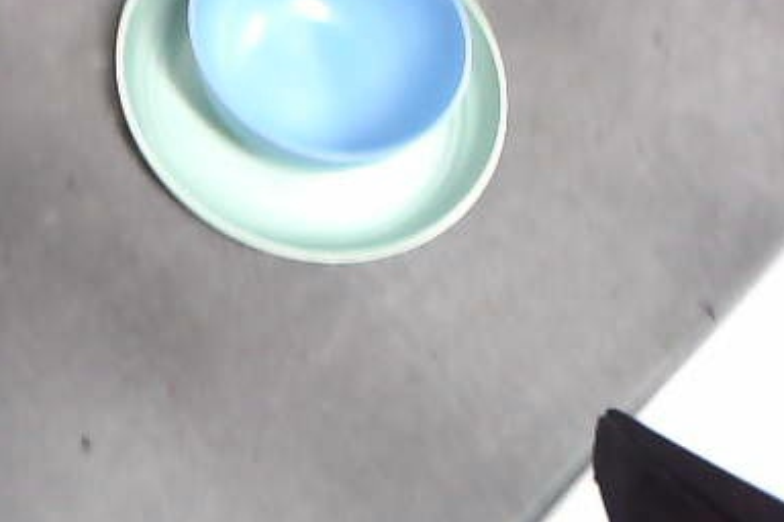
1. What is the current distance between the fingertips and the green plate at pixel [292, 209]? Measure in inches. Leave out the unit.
13
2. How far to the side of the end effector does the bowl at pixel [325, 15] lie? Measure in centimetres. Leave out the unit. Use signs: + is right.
4
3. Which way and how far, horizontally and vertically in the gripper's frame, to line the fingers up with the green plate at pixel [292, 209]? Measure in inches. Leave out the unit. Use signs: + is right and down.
(1, 3)
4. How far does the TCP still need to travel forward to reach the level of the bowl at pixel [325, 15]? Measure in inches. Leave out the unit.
16
